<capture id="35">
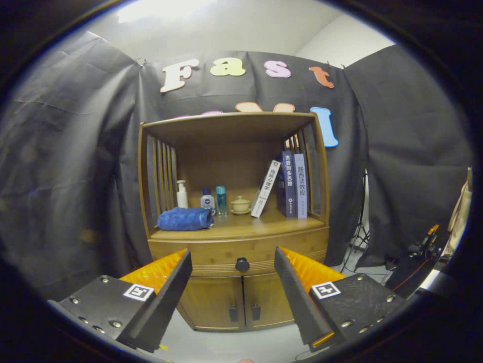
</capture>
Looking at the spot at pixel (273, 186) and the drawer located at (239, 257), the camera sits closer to the drawer located at (239, 257).
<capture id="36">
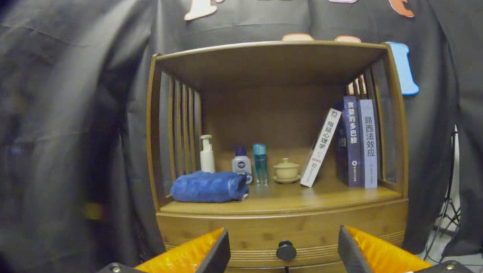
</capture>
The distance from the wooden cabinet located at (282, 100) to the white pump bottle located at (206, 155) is 342 mm.
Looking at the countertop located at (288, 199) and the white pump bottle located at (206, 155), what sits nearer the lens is the countertop.
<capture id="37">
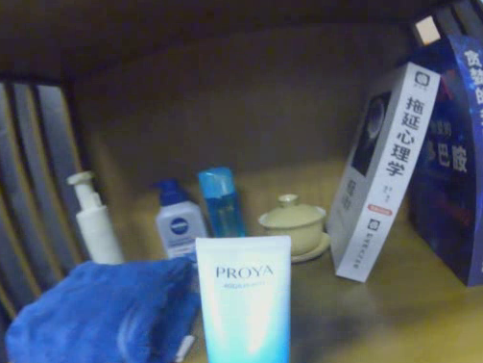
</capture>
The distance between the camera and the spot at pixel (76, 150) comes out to 425 mm.
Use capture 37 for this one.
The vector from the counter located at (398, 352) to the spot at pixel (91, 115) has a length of 511 mm.
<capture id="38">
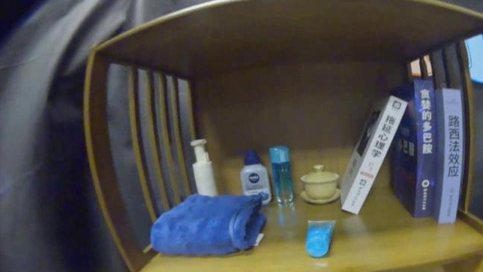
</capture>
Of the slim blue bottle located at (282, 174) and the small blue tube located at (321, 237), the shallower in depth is the small blue tube.
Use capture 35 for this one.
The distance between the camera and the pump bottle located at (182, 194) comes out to 647 mm.
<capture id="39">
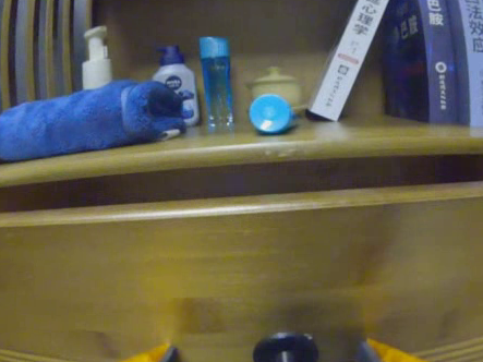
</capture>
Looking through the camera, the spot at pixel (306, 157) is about 222 mm away.
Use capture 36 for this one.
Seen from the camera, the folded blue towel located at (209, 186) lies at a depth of 463 mm.
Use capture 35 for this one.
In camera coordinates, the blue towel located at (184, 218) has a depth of 465 mm.
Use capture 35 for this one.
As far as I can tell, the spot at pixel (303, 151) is 580 mm from the camera.
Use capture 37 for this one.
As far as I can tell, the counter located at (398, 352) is 170 mm from the camera.
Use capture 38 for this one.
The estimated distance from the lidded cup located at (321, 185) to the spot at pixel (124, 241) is 375 mm.
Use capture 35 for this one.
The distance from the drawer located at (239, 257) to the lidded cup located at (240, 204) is 299 mm.
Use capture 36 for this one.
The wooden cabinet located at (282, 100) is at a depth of 756 mm.
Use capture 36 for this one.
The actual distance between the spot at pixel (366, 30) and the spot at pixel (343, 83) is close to 463 mm.
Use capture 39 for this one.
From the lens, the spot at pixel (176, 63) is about 476 mm away.
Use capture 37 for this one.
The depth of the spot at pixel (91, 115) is 446 mm.
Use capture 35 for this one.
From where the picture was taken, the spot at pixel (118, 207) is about 662 mm away.
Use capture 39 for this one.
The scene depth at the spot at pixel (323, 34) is 531 mm.
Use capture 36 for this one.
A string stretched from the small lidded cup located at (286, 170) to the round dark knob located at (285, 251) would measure 320 mm.
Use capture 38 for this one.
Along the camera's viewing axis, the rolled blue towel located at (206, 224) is 327 mm out.
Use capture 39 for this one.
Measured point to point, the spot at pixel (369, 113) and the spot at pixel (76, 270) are 529 mm apart.
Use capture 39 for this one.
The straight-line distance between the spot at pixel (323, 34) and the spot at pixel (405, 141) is 400 mm.
